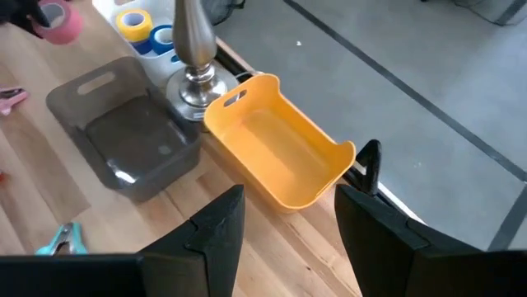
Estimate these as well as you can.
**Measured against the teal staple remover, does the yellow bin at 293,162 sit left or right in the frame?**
right

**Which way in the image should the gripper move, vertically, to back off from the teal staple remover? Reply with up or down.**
up

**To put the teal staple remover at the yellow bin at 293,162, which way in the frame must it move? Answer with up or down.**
up

